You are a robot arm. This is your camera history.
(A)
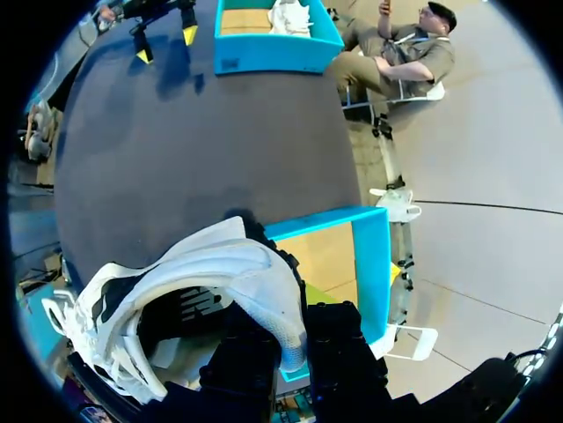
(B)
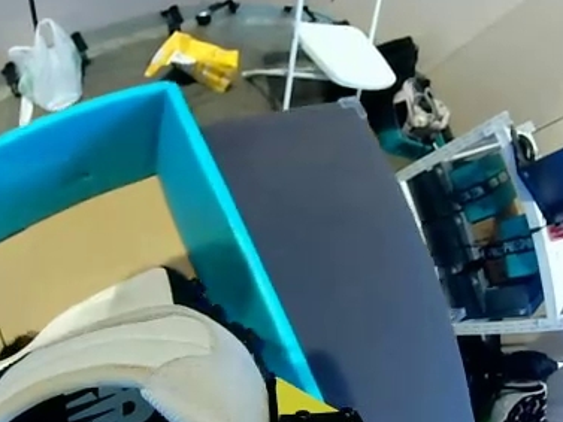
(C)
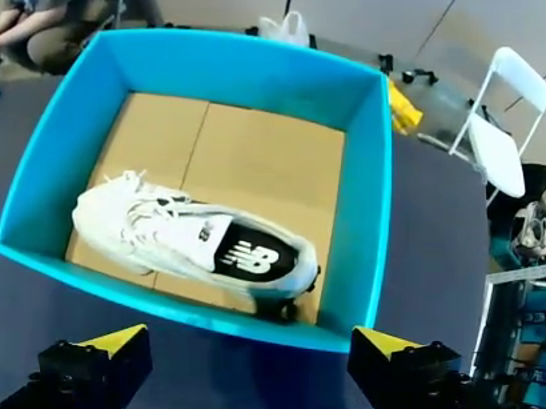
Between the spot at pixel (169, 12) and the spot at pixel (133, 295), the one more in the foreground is the spot at pixel (133, 295).
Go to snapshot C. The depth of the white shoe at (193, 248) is 230 mm.
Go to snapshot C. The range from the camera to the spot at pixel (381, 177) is 254 mm.
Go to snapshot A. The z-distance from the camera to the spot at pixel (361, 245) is 459 mm.
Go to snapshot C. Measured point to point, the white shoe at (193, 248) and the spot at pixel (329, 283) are 175 mm apart.
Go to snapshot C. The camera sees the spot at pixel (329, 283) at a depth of 324 mm.
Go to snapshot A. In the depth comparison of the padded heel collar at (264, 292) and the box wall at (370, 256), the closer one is the padded heel collar.
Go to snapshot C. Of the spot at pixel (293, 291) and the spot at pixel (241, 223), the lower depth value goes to the spot at pixel (293, 291).
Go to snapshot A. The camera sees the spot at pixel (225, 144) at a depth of 373 mm.
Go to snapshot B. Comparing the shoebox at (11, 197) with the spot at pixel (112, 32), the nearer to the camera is the shoebox at (11, 197).
